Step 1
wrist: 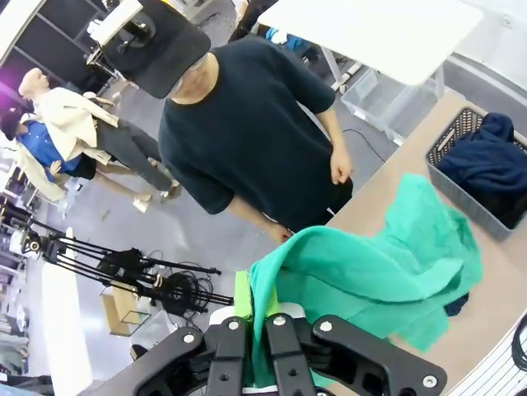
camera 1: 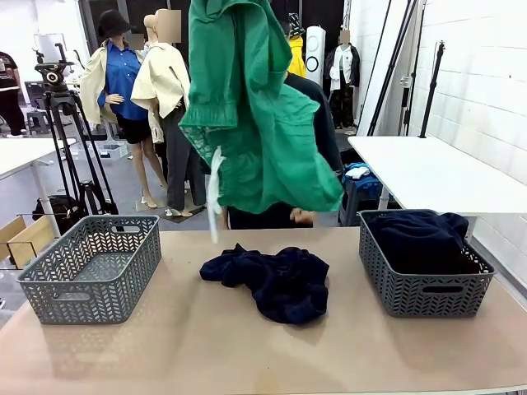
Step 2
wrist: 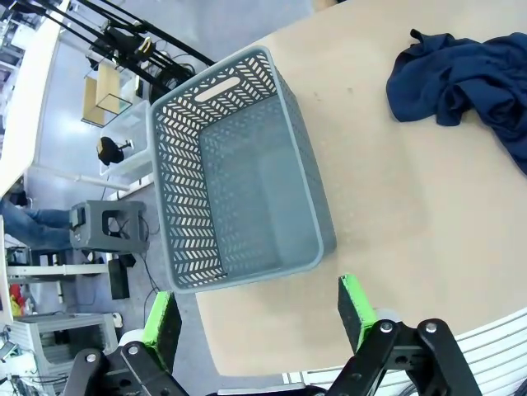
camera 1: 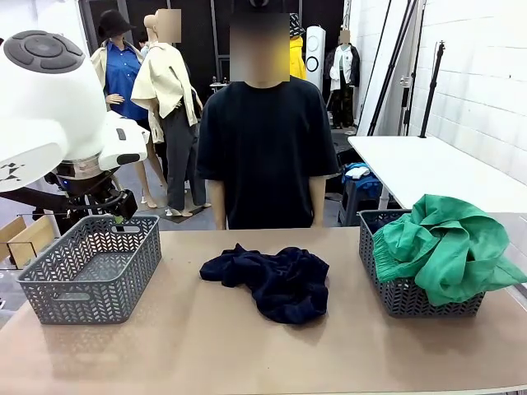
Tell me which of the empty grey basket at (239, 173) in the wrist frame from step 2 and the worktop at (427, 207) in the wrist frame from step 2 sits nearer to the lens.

worktop

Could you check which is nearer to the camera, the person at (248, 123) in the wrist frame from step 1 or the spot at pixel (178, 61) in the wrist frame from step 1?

spot at pixel (178, 61) in the wrist frame from step 1

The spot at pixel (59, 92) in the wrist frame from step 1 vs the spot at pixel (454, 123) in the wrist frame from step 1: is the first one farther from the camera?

Yes.

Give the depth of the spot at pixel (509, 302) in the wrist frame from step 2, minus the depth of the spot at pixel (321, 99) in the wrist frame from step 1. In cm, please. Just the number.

-55.0

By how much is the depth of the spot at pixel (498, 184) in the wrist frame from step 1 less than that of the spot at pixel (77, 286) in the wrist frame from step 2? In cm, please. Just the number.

170.4

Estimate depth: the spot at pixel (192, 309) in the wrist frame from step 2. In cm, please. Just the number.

157.7

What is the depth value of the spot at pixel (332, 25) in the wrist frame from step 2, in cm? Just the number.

46.7

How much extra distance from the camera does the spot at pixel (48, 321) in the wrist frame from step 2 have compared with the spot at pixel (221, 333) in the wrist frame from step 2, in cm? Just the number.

91.0

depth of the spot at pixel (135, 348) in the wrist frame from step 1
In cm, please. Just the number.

199.2

